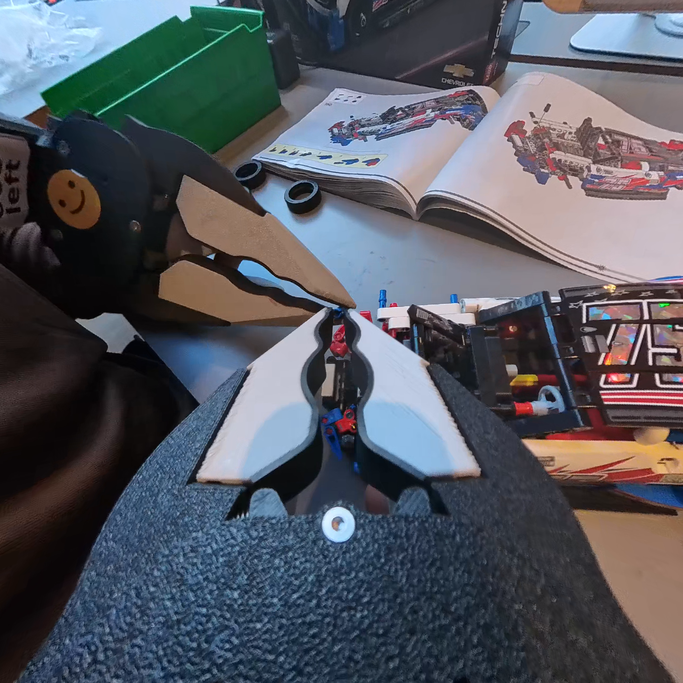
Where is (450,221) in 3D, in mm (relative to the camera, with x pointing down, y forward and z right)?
(-119, 284, 108)

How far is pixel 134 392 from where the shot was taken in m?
0.26

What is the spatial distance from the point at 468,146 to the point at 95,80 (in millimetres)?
571

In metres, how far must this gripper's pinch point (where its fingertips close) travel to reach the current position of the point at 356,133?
0.33

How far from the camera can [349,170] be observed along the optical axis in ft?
1.02

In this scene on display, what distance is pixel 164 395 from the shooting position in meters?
0.28

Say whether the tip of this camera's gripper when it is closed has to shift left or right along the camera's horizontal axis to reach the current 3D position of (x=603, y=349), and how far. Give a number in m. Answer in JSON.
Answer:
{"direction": "right", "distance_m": 0.125}

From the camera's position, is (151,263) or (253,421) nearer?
(253,421)

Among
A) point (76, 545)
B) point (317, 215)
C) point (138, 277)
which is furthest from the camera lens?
point (317, 215)

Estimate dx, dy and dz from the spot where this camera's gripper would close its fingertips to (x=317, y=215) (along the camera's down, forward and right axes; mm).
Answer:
(-131, 177, -28)

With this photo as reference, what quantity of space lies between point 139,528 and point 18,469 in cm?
19.3

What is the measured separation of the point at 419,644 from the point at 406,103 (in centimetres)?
48.9

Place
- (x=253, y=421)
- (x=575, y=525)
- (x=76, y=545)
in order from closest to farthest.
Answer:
1. (x=575, y=525)
2. (x=253, y=421)
3. (x=76, y=545)

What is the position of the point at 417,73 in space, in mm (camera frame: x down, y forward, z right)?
(-376, 402, 106)

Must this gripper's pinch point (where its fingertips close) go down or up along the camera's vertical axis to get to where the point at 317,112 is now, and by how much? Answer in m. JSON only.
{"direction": "up", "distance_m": 0.321}

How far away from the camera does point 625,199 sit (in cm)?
25.0

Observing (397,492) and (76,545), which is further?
(76,545)

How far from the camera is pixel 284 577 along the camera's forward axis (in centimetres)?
4.5

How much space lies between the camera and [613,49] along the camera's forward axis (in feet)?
1.16

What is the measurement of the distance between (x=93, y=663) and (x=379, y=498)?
0.17 m

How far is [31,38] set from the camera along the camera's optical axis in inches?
21.00

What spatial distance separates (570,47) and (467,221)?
34.2cm

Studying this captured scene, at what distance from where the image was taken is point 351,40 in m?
0.43

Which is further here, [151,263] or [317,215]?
[317,215]

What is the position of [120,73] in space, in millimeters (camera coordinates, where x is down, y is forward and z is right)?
(-425, 454, -351)

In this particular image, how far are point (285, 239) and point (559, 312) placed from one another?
0.15 meters

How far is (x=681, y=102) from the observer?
29.2 centimetres
